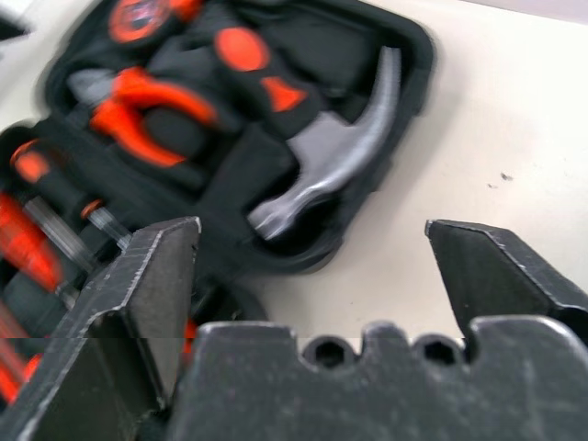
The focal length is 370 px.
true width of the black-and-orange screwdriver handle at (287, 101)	3 centimetres
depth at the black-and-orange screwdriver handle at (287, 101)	18 centimetres
